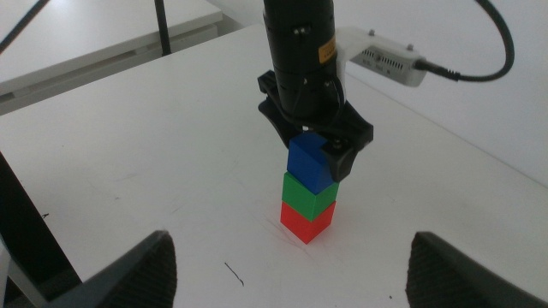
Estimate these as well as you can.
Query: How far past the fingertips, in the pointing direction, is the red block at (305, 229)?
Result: 33.2 centimeters
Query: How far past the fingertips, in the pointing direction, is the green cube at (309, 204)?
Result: 30.9 centimeters
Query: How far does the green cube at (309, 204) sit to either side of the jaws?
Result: Right: 3.4 centimeters
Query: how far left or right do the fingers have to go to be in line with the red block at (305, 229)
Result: Right: 3.1 centimeters
